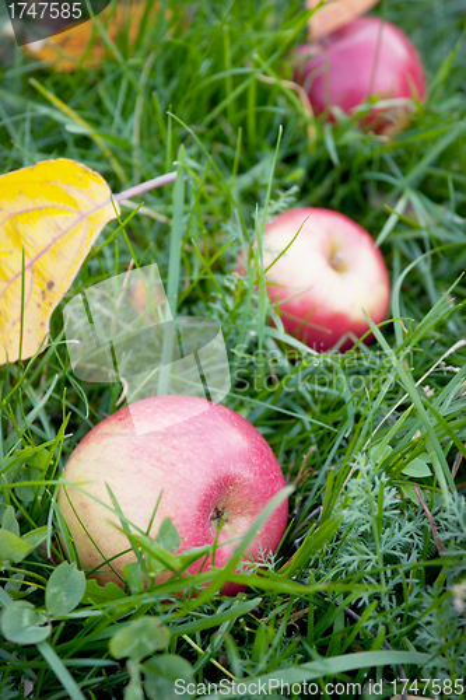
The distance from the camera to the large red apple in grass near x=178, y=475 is 24.3 centimeters.
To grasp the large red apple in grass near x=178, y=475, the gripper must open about 7.4 centimeters.
